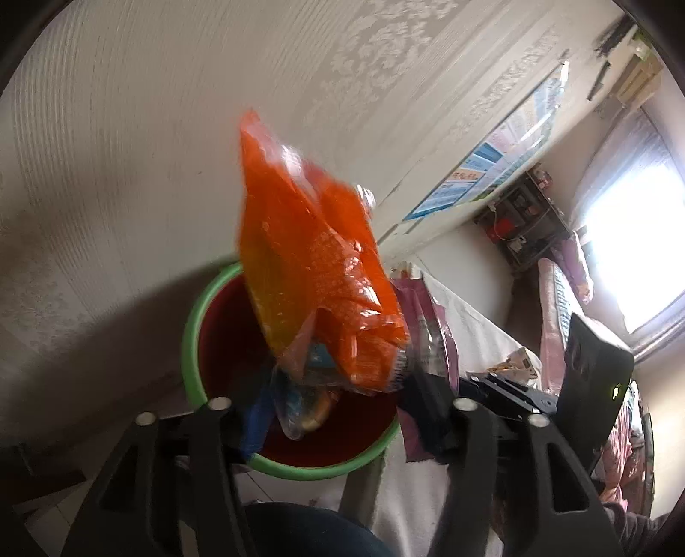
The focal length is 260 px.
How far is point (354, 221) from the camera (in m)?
0.105
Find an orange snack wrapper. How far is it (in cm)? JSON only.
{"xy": [312, 274], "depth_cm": 9.3}
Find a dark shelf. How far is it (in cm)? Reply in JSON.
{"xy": [522, 222], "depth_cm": 200.9}
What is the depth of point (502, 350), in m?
0.486
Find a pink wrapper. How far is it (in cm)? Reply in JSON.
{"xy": [428, 326], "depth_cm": 18.5}
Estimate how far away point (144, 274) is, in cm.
17.7
